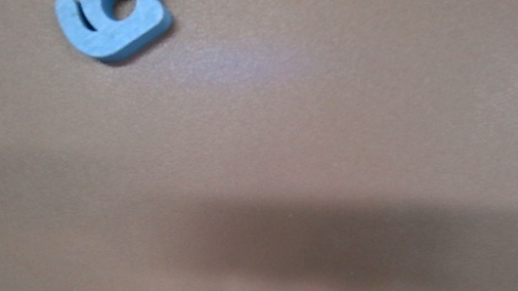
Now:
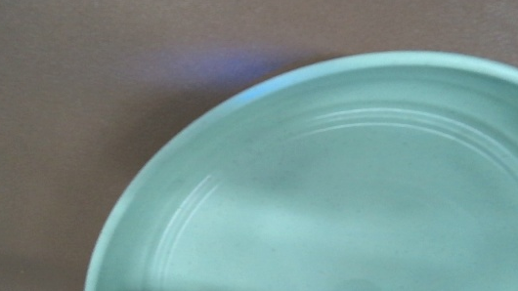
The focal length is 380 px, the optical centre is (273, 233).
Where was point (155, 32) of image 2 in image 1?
out of view
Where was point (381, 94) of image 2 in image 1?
out of view
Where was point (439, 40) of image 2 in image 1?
out of view
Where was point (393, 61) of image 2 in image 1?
out of view
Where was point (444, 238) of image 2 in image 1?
out of view
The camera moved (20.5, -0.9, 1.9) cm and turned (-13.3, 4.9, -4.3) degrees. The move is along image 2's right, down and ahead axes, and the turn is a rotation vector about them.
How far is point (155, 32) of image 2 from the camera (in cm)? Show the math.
Same point in image 1: out of view, so can't triangulate
Estimated depth ≈ 11.5 cm
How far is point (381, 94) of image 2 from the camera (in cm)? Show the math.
Same point in image 1: out of view, so can't triangulate
Estimated depth ≈ 11.2 cm
